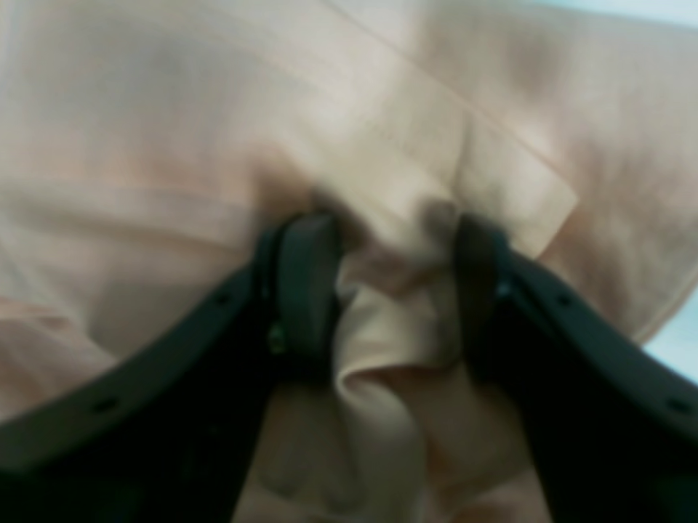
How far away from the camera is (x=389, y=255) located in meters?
0.11

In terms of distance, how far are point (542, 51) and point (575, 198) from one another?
4.1 centimetres

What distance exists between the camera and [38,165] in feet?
0.41

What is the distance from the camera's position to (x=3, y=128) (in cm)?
12.5

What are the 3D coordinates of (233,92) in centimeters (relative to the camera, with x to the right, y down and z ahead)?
(-3.2, -4.7, 11.6)

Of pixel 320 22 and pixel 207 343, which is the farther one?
pixel 320 22

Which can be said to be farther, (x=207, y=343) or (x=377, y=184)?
(x=377, y=184)

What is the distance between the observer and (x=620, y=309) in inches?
4.03

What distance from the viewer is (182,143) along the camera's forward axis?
0.12 meters

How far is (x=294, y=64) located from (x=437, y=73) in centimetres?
4.0

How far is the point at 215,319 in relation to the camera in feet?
0.26

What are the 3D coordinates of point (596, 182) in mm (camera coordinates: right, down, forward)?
(69, -22, 103)

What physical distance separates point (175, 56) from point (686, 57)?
0.14m

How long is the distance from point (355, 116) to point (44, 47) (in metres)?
0.09

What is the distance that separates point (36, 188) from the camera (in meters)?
0.12

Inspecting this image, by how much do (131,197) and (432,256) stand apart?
0.09 meters

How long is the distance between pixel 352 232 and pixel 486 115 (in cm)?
5.0

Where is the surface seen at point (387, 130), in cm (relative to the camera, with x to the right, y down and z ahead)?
(1.1, -3.7, 11.1)

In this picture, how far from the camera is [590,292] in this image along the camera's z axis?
4.14 inches

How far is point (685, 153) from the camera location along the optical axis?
98 mm
